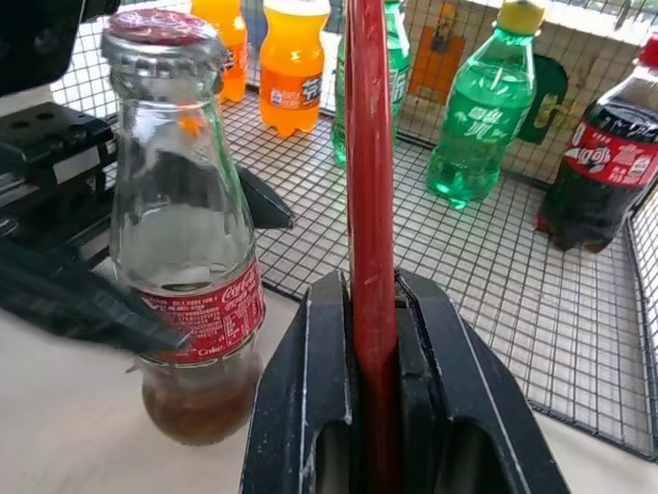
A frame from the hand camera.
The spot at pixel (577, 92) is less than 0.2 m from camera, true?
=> No
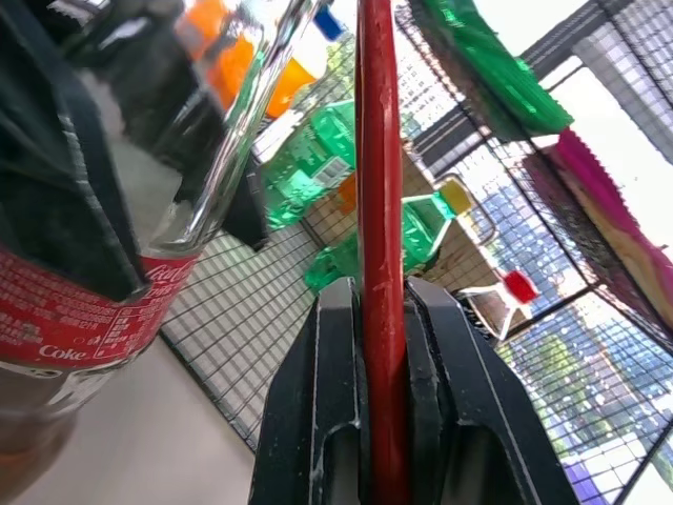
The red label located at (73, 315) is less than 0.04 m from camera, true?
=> No
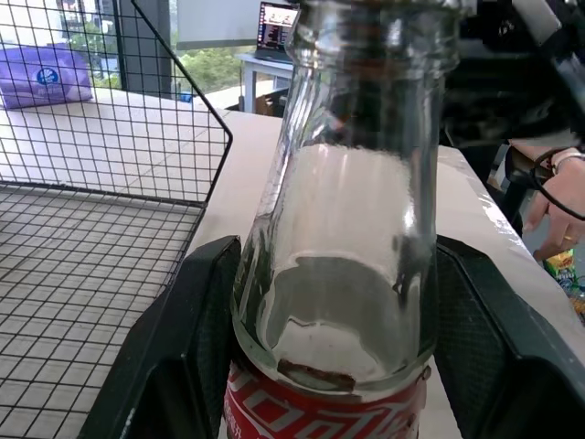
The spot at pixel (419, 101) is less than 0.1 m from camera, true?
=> Yes
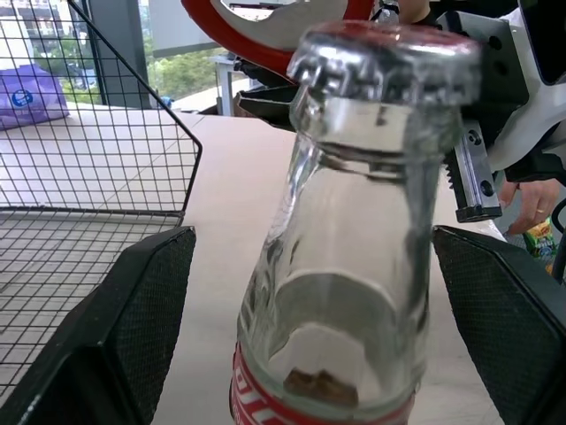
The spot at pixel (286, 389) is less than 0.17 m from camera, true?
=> Yes
